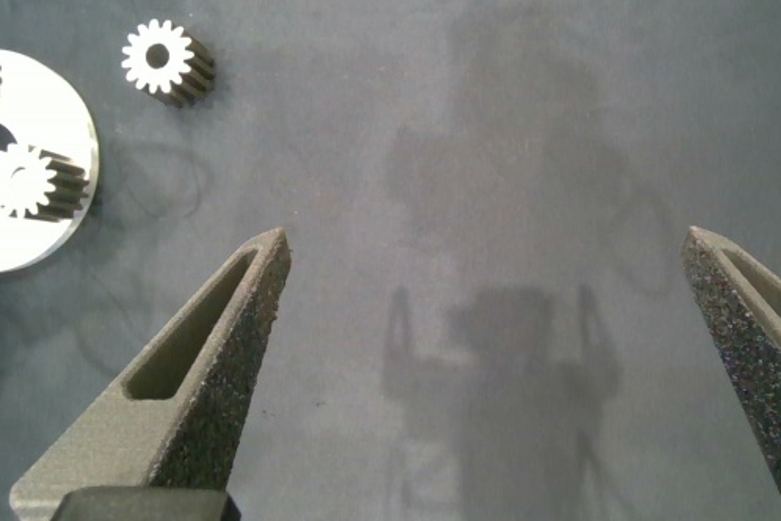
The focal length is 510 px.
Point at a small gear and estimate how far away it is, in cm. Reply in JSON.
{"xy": [168, 63], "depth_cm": 28.4}
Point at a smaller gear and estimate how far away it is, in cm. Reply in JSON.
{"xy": [35, 179], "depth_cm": 27.9}
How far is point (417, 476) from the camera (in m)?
0.291
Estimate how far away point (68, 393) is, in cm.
31.0
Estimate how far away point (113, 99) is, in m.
0.314
